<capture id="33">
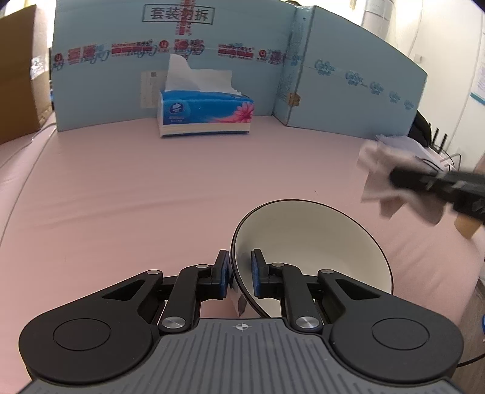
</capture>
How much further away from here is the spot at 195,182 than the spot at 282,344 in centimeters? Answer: 21.3
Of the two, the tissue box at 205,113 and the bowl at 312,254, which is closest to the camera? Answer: bowl
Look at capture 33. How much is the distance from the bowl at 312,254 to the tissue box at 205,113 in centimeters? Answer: 26.9
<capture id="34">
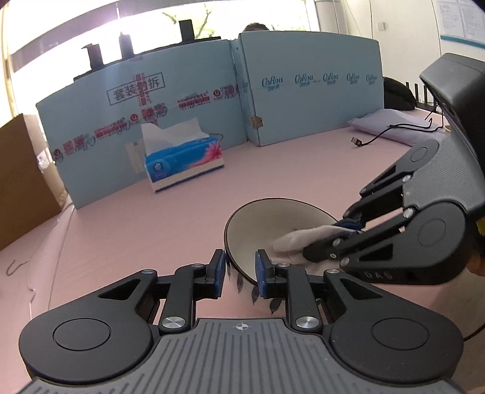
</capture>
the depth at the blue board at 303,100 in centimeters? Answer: 51.5
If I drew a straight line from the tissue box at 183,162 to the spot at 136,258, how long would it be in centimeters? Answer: 21.9
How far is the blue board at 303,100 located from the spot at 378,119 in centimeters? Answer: 22.5
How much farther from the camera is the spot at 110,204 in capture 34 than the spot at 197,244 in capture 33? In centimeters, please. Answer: 23.8
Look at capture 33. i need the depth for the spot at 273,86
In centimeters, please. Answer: 46.2
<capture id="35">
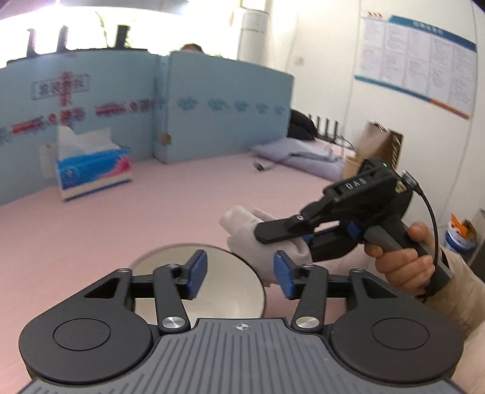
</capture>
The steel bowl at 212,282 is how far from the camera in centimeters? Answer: 20.0
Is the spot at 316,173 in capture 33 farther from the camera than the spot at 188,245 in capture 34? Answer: yes
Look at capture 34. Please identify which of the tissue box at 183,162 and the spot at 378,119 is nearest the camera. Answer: tissue box at 183,162
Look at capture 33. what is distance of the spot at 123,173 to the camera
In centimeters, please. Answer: 25.3
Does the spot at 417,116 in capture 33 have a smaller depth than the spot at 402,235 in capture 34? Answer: no
